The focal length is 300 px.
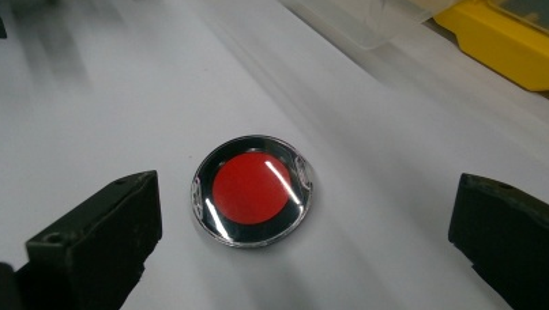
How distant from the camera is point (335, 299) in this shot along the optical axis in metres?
0.127

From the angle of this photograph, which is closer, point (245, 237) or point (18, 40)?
point (245, 237)

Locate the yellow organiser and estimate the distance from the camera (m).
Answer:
(511, 36), 0.169 m

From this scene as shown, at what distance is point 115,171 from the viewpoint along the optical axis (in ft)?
0.560

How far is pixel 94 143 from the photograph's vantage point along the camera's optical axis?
0.183 meters

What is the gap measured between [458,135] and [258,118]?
115 mm

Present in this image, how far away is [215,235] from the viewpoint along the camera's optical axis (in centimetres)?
13.8

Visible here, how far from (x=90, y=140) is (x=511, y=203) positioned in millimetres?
208

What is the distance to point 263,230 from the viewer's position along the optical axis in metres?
0.138

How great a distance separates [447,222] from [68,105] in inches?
9.57

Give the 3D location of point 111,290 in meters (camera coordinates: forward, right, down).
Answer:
(0.064, -0.036, 0.030)

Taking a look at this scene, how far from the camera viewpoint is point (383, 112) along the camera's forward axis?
177mm

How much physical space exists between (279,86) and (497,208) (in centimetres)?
14.5

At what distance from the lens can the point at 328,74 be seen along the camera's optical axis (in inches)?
7.75

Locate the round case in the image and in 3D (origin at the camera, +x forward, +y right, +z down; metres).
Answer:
(251, 192), at (0.147, -0.012, 0.019)

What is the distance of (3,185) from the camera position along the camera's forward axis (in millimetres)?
173

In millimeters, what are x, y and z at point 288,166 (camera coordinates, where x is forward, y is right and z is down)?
(153, 7, 6)

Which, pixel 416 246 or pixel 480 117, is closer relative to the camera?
pixel 416 246

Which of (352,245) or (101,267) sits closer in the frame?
(101,267)
